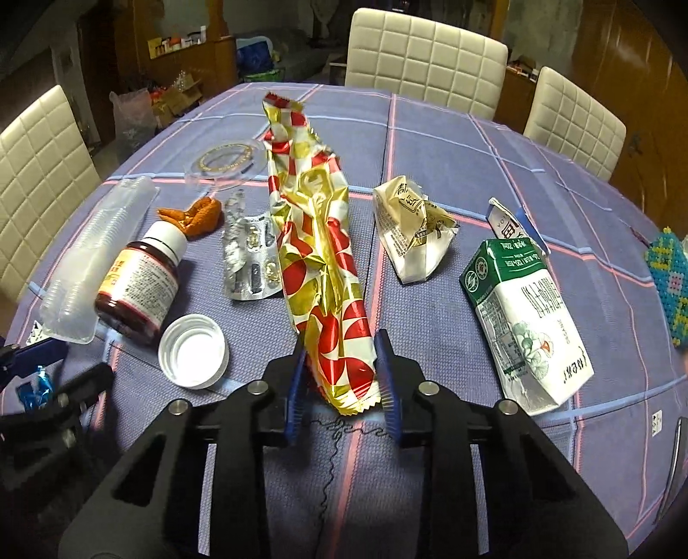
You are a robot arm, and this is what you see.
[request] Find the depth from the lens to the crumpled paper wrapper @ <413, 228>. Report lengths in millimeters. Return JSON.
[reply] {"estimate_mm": 159}
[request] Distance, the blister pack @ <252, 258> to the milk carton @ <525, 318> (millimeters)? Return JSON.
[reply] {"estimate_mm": 160}
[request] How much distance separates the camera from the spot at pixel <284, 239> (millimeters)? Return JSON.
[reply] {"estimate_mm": 133}
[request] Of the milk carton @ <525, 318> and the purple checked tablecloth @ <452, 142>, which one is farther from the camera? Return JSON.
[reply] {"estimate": "purple checked tablecloth"}
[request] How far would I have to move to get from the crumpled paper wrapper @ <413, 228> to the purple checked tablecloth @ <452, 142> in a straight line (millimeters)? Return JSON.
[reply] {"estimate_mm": 238}
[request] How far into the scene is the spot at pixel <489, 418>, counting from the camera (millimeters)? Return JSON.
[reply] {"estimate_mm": 64}
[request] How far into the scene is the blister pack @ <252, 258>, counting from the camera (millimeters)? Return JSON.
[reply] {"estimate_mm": 158}
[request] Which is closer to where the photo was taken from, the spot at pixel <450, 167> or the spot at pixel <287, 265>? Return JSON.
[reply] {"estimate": "spot at pixel <287, 265>"}
